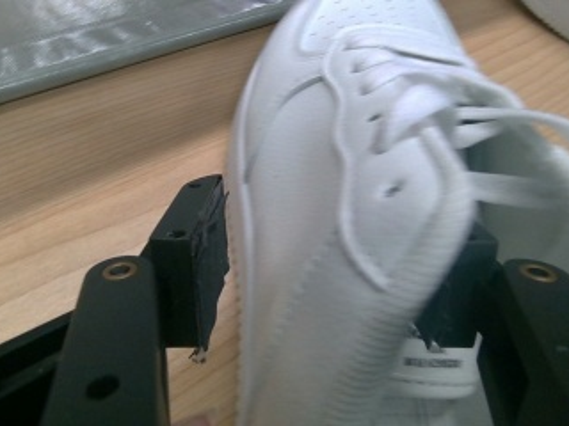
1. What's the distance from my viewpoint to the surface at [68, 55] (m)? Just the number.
0.184
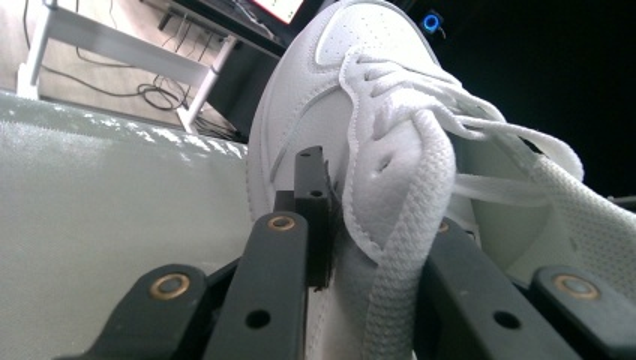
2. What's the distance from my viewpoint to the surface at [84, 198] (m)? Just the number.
0.219
